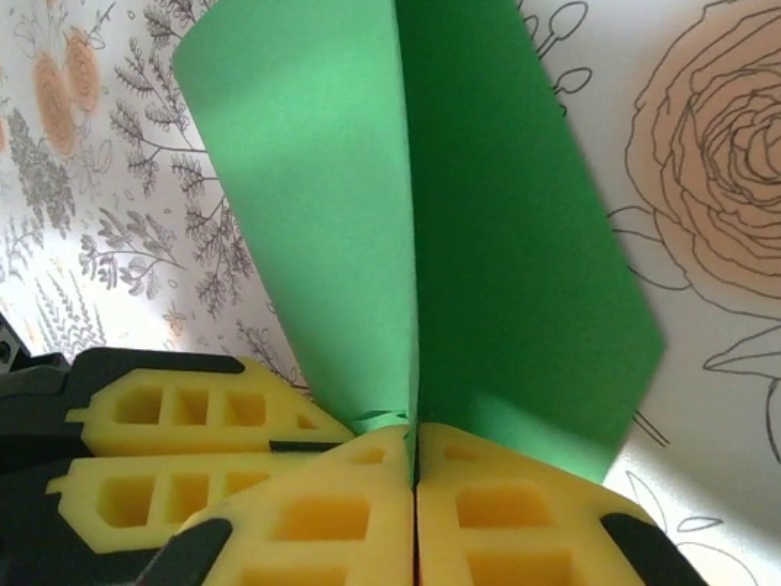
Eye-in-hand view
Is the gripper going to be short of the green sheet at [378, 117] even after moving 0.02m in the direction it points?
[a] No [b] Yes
b
